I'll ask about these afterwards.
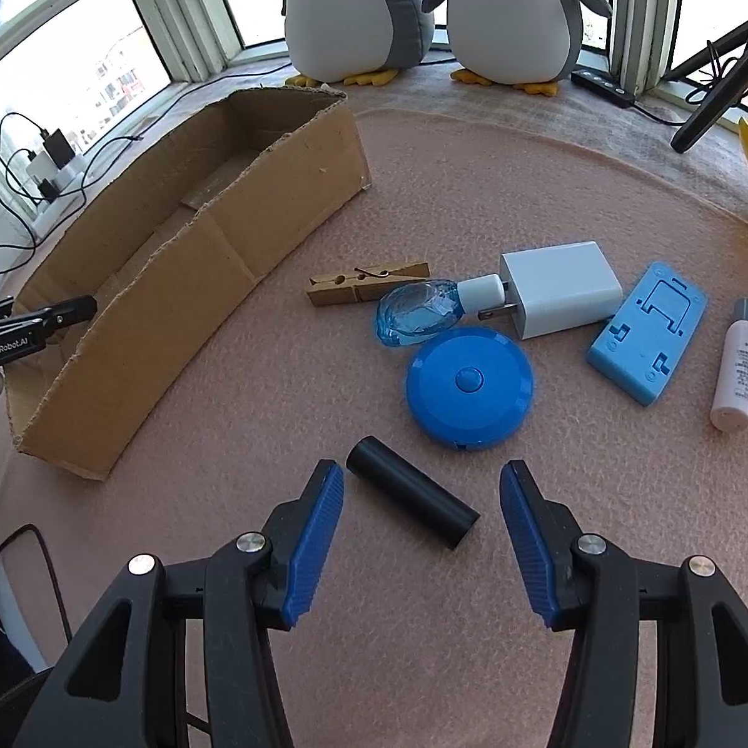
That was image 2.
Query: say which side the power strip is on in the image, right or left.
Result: right
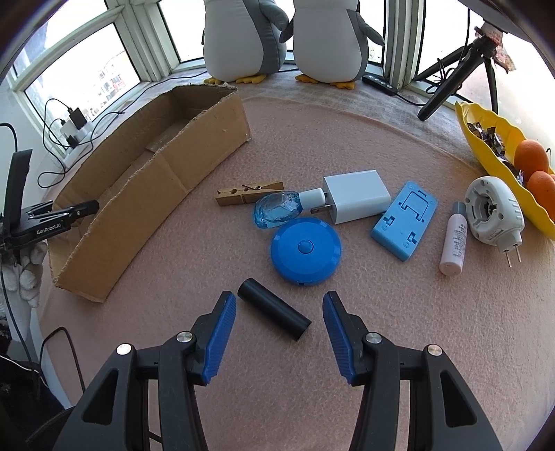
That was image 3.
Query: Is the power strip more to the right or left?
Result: right
